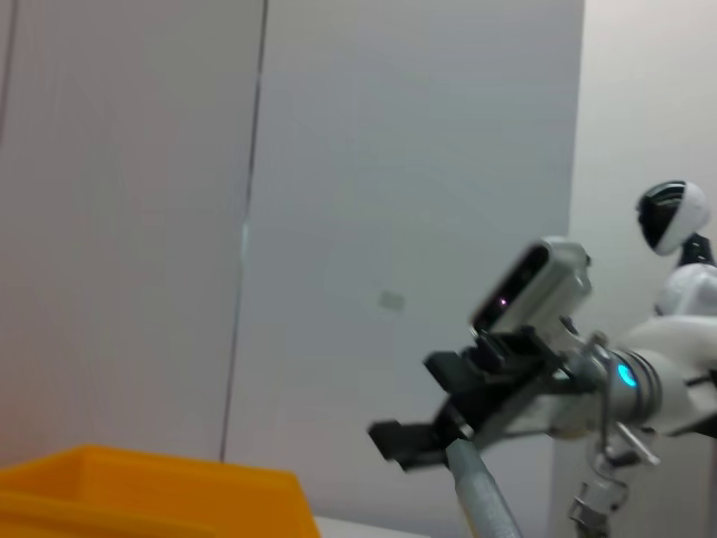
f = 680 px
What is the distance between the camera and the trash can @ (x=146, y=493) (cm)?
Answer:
roughly 53.7 cm
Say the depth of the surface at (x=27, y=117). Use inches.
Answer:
roughly 20.2 in
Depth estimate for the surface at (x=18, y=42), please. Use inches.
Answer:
roughly 19.6 in
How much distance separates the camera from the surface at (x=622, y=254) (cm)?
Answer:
roughly 237.9 cm
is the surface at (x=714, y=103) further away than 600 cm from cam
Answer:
nope
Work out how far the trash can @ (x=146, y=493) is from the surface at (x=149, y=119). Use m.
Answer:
roughly 0.345 m
